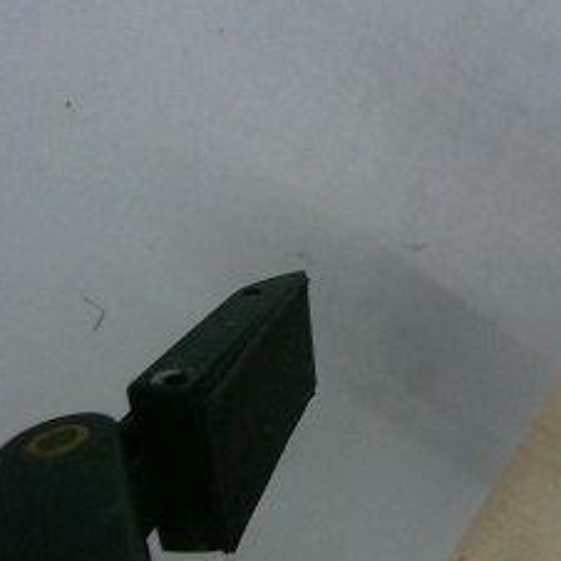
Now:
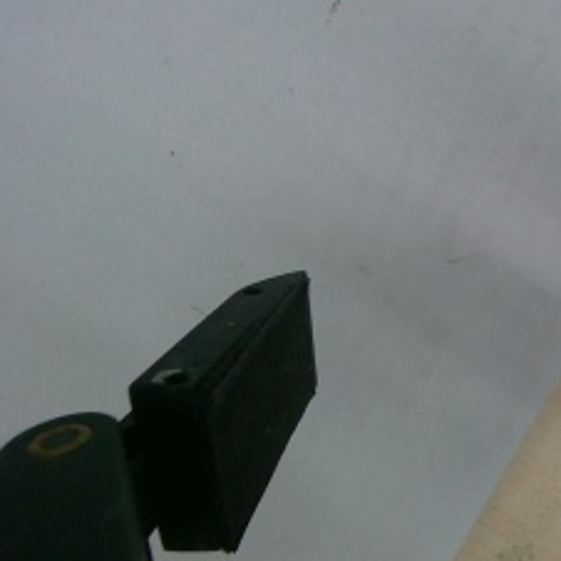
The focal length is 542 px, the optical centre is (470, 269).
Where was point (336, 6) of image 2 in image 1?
out of view
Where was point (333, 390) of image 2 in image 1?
hidden
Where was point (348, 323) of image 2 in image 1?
hidden
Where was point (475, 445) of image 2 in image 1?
[438, 482]
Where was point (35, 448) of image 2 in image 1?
on the gripper
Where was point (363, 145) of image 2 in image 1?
[309, 101]
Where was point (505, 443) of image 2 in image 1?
[476, 479]
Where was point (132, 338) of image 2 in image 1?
[5, 337]
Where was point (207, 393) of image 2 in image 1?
on the gripper
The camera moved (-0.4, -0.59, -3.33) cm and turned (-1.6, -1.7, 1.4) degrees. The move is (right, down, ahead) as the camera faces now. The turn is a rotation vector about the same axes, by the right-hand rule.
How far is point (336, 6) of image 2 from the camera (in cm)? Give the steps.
In image 1: out of view, so can't triangulate
Depth by eye ≈ 16.7 cm
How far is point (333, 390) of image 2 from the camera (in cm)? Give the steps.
In image 1: hidden, so can't triangulate
Depth by eye ≈ 16.6 cm
